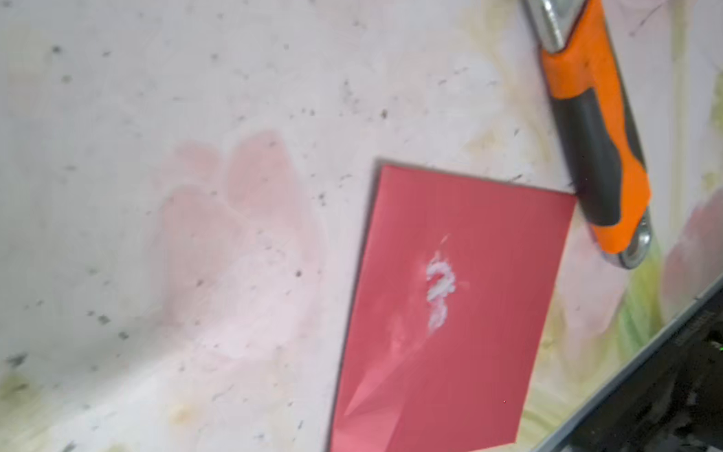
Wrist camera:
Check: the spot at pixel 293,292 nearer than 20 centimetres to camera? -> yes
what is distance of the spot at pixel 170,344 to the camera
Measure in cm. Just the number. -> 12.2
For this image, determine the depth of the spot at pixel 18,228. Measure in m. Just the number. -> 0.095
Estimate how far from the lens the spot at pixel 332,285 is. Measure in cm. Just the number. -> 15.4
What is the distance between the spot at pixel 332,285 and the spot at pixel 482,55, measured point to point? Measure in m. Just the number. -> 0.089
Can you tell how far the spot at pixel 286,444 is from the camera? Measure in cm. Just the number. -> 15.4
